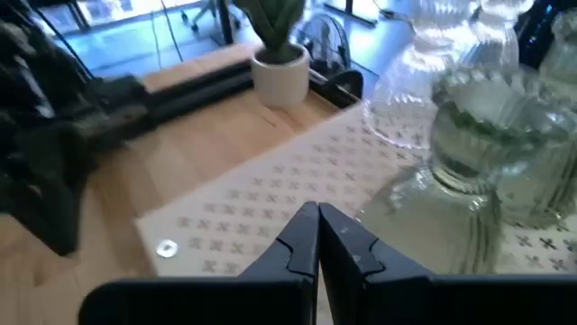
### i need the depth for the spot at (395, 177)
Around 184 millimetres

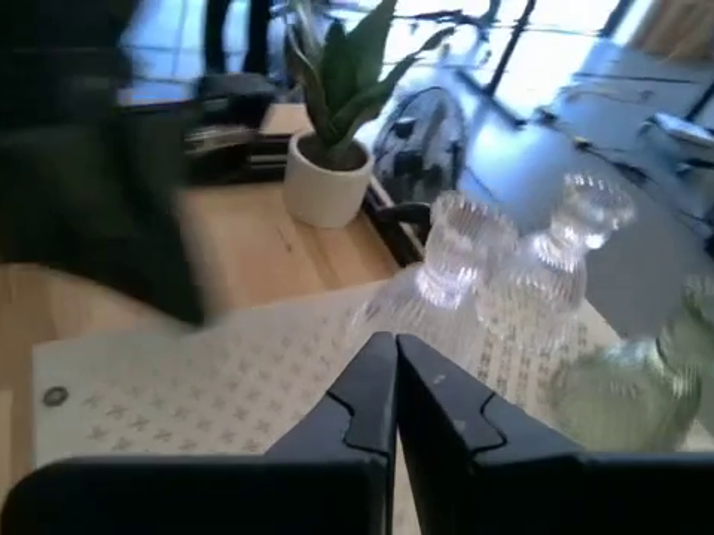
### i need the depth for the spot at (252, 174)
Around 576 millimetres

